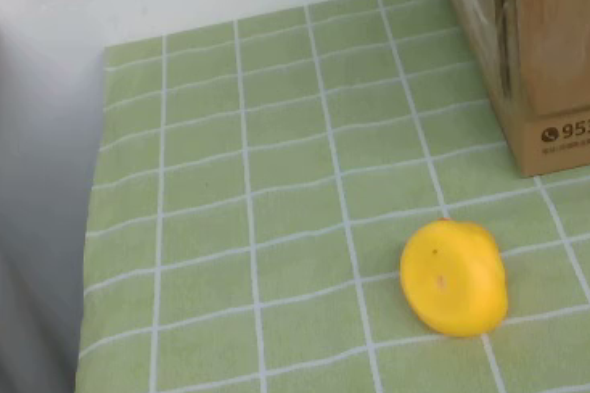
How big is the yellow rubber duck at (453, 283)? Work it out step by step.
Physical size ≈ 5.1 cm
Endpoints: (453, 221), (453, 335)
Size in pixels = 335 - 221 = 114 px
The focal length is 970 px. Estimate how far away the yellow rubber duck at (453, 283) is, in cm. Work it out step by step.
Depth = focal length × physical size / size in pixels = 970 × 5.1 / 114 = 43.4 cm
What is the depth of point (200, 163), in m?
0.566
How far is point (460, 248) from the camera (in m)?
0.421
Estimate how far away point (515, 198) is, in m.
0.486
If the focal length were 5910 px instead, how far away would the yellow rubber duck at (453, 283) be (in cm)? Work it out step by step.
Depth = focal length × physical size / size in pixels = 5910 × 5.1 / 114 = 264.4 cm
